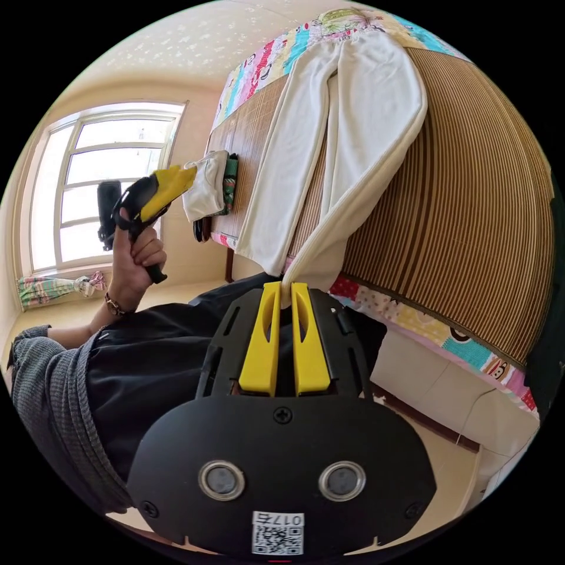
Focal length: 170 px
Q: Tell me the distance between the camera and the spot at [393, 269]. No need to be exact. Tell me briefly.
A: I'd say 261 millimetres.
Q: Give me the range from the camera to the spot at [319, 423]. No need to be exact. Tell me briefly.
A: 42 millimetres.
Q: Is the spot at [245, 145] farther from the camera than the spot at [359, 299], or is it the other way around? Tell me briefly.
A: The spot at [245, 145], I'd say.
